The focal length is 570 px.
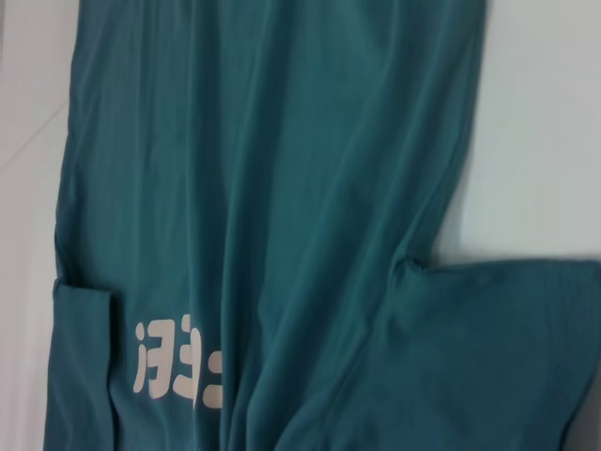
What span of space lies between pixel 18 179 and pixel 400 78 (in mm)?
655

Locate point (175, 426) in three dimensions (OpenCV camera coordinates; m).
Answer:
(-0.086, 0.129, 0.375)

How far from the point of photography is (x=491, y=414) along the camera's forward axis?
215 mm

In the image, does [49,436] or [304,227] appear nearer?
[304,227]

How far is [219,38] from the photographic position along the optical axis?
0.402 meters

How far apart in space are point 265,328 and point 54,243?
1.093ft

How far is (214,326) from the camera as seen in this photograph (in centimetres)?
34.7

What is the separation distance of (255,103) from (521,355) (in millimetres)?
217

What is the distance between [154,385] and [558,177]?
307 millimetres

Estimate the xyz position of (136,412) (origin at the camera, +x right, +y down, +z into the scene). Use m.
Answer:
(-0.124, 0.135, 0.419)

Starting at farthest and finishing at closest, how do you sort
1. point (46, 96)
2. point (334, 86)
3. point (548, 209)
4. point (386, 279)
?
point (46, 96), point (334, 86), point (386, 279), point (548, 209)

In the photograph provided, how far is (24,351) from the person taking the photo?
666 mm

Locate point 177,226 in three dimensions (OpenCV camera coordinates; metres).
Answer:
(-0.094, -0.001, 0.417)

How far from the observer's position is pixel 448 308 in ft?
0.756

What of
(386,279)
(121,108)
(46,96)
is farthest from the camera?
(46,96)

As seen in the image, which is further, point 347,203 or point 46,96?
point 46,96

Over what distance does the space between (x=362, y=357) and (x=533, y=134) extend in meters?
0.120

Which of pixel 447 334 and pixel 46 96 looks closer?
pixel 447 334

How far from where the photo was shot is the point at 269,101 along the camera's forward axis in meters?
0.341

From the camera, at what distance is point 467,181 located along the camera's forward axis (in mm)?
236

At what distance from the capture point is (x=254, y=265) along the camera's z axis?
328 millimetres

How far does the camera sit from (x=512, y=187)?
0.221 metres

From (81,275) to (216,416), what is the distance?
273 millimetres
